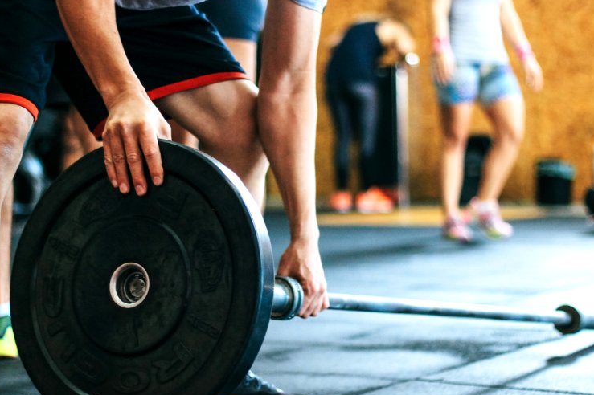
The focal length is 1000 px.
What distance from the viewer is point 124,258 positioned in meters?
1.30

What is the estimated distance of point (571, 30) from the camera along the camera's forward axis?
7896 mm

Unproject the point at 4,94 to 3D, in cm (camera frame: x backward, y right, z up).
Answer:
(-152, -45, 16)

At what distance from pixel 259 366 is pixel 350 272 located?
5.40 ft

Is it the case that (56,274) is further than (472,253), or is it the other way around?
(472,253)

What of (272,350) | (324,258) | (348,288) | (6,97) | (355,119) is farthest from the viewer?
(355,119)

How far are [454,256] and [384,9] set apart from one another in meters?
4.77

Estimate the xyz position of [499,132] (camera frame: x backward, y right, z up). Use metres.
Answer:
(-4.86, 0.98, 0.31)

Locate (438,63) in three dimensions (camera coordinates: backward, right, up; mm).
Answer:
(-4701, 664, 628)

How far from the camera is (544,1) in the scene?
797cm

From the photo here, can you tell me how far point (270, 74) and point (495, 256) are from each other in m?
2.71

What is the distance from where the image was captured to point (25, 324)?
1.36 meters

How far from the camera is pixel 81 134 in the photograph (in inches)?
99.3

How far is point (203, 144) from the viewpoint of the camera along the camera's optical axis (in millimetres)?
1767

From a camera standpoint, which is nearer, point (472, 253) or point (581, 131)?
point (472, 253)

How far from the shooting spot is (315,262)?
166cm

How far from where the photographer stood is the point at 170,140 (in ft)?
4.21

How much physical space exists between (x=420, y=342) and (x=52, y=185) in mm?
1274

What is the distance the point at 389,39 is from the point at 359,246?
3.15 metres

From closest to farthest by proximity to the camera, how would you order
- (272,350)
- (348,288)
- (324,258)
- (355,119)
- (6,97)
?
(6,97) → (272,350) → (348,288) → (324,258) → (355,119)

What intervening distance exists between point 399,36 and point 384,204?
1.31m

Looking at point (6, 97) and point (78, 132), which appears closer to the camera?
point (6, 97)

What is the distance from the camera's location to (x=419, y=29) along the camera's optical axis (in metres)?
8.55
